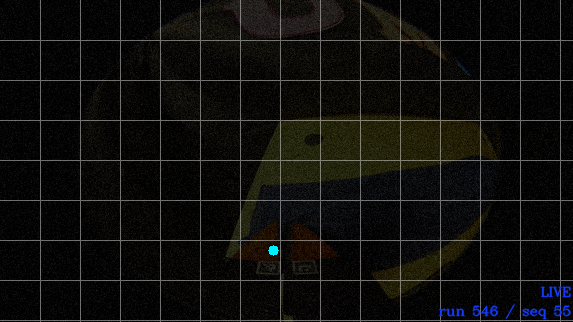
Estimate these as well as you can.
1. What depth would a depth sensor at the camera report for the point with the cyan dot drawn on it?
about 88 millimetres
